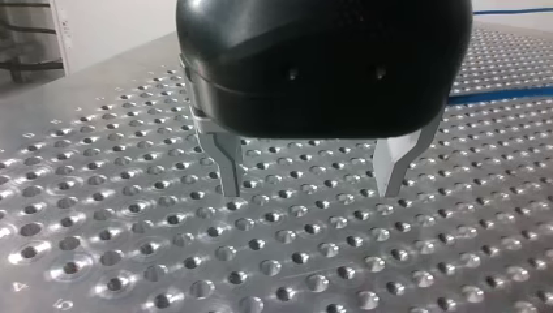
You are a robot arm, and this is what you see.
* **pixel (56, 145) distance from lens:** 8.9 inches
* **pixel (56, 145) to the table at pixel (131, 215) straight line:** 3.2 inches
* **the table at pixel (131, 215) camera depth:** 7.1 inches
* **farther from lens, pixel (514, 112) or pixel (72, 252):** pixel (514, 112)
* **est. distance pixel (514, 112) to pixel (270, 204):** 9.5 inches
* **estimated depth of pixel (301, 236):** 7.1 inches
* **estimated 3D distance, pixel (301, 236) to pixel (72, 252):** 3.8 inches
